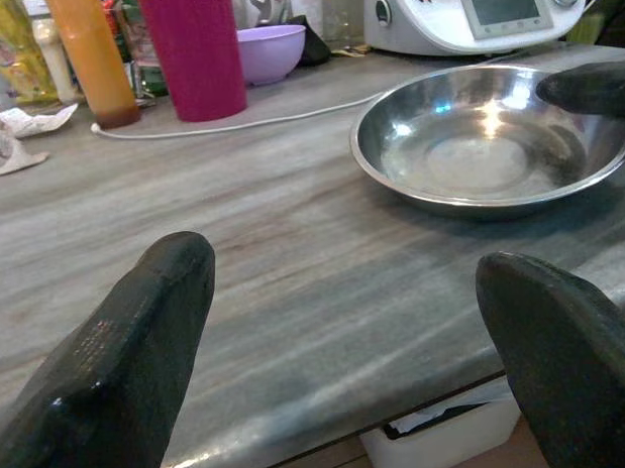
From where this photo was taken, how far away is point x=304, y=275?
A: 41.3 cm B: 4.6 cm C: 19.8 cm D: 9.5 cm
C: 19.8 cm
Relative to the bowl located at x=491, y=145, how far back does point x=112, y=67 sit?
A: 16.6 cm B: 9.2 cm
A: 16.6 cm
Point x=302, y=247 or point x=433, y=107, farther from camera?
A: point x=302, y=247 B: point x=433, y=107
B: point x=433, y=107
